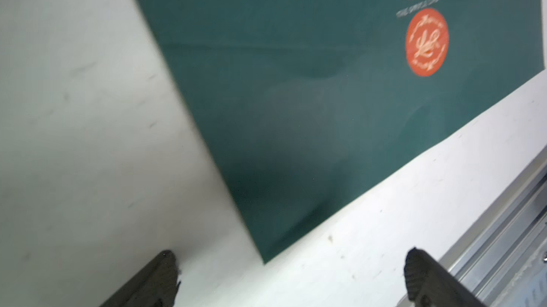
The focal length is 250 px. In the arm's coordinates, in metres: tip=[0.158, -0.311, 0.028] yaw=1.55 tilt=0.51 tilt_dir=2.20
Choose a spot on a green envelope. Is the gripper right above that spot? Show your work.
Green envelope: pixel (330, 74)
Going straight down, the gripper lands at: (279, 234)
Offset right in the image ~ 0.025 m
Offset up in the image ~ 0.066 m
Image right, in the arm's axes = (cos(yaw), sin(yaw)) = (cos(1.55), sin(1.55)) = (0.021, 1.000)
Image up, in the arm's axes = (-sin(yaw), cos(yaw)) = (-1.000, 0.021)
Move = offset right * image right + offset up * image up = 0.025 * (0.021, 1.000) + 0.066 * (-1.000, 0.021) = (-0.065, 0.026) m
Goal = tip + move = (0.158, -0.311) + (-0.065, 0.026) = (0.093, -0.285) m
Length of the move = sqrt((-0.065)**2 + 0.026**2) = 0.070 m
Lined up (within 0.02 m)? 0.070 >= 0.02, so no
